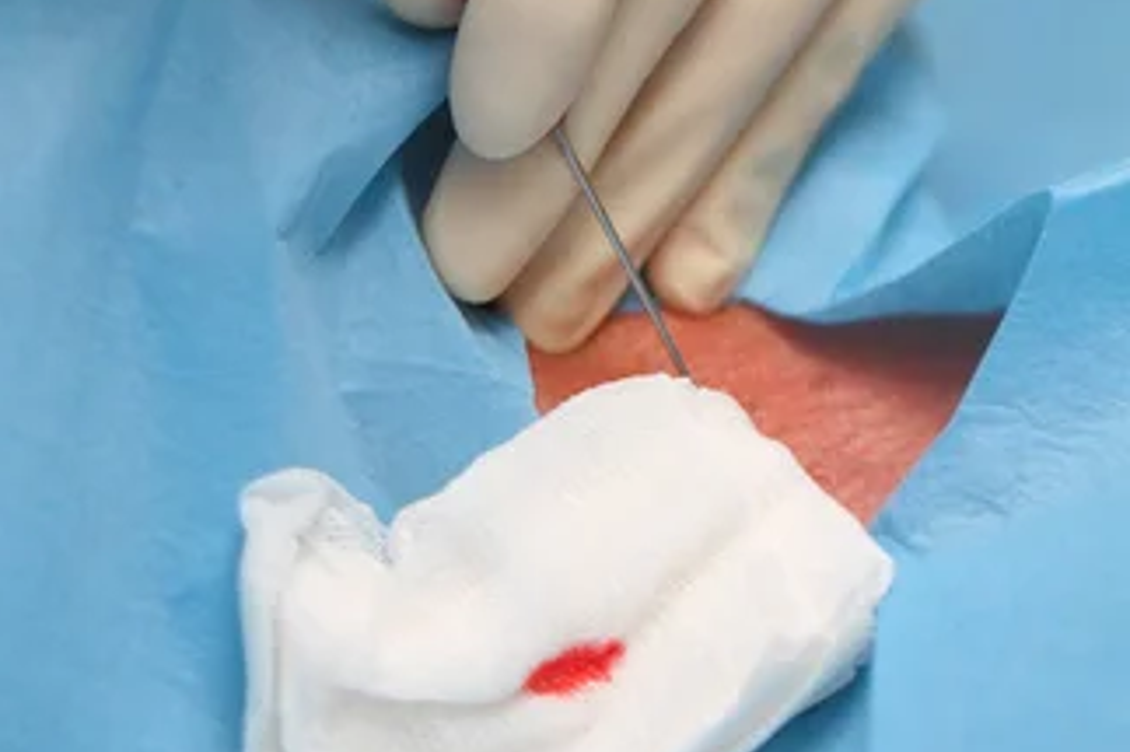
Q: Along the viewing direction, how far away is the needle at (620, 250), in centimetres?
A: 58.7cm.
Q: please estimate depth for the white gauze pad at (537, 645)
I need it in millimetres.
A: 517mm.
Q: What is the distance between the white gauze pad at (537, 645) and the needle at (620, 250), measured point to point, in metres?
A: ~0.086m
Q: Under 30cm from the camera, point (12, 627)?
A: No.
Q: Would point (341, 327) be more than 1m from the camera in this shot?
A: No.
